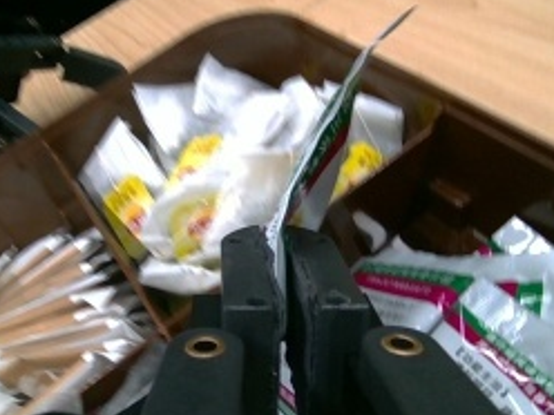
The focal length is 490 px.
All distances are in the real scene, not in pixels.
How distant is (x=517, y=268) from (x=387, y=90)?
0.276 ft

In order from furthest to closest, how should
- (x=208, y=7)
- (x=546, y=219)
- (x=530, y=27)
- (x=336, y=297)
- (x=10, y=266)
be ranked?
(x=208, y=7) → (x=530, y=27) → (x=10, y=266) → (x=546, y=219) → (x=336, y=297)

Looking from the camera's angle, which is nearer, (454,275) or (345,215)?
(454,275)

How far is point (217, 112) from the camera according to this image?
0.230 m

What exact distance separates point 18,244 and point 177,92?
0.115 m

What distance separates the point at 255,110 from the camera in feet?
0.683

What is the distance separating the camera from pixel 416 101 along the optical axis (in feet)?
0.620

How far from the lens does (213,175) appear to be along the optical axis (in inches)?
7.40

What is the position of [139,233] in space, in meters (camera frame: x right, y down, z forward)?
(-0.053, 0.010, 0.183)

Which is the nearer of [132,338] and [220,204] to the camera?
[132,338]

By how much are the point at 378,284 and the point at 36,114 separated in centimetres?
29.6

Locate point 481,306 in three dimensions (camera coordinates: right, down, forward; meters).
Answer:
(0.054, 0.026, 0.132)

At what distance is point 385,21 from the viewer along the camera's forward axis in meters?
0.319

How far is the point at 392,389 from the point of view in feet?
0.201

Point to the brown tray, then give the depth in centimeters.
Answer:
[94, 103], 22.7 centimeters

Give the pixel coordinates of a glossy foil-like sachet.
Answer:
[322,141]

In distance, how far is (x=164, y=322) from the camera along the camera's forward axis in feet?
0.511

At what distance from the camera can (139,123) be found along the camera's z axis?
24.0 centimetres

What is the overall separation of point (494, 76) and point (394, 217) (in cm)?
11.7
